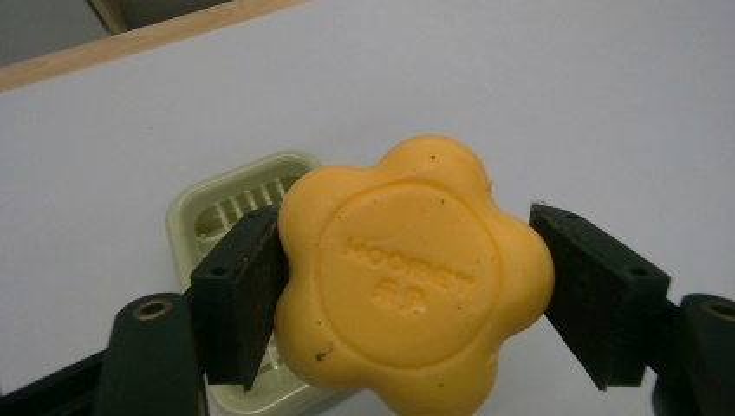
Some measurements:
Operator: How far apart, point to point, are the spot at pixel (430, 361) and the pale green slatted soap dish at (227, 203) in millimetres?
Robot: 165 millimeters
Operator: How far apart, point to point, are the spot at pixel (210, 134) and the spot at pixel (557, 110) in millimetres?
Robot: 243 millimeters
Operator: How far apart, point to point, are the spot at pixel (245, 366) and the spot at pixel (33, 302) in millimetres?
Robot: 204 millimeters
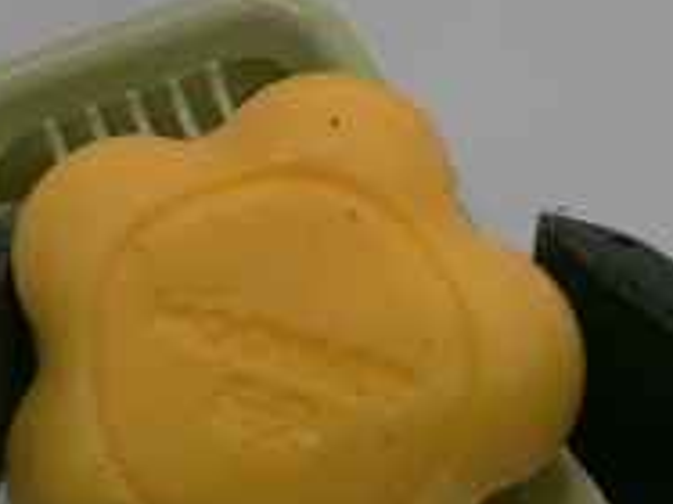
Operator: How far apart, point to point, are the pale green soap dish at (145, 63) and the spot at pixel (444, 315) in millimetres?
Robot: 97 millimeters
Operator: How far apart, point to point, are the spot at pixel (289, 185) and the orange flower-shaped soap at (282, 369) in millimetres?
Robot: 17 millimeters
Operator: How far apart, point to point, are the spot at pixel (505, 340) and the spot at pixel (66, 318) in millimetres?
Robot: 41 millimeters
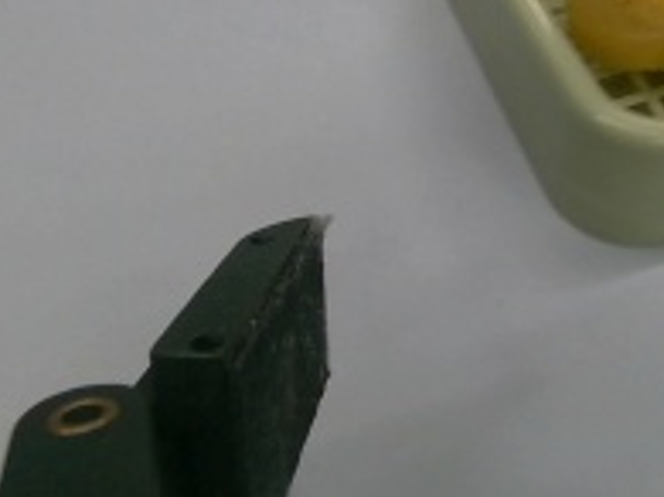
Operator: How far apart, point to point, are the pale green plastic soap dish at (618, 141) and the spot at pixel (573, 420) in millimetres?
Robot: 54 millimeters
Operator: How far apart, point to point, are the spot at pixel (226, 474) and the spot at pixel (413, 485) in millimetres?
Robot: 71 millimeters
Operator: How far apart, point to point, are the spot at pixel (556, 219) and the spot at pixel (498, 22) in millimetres?
Robot: 48 millimeters
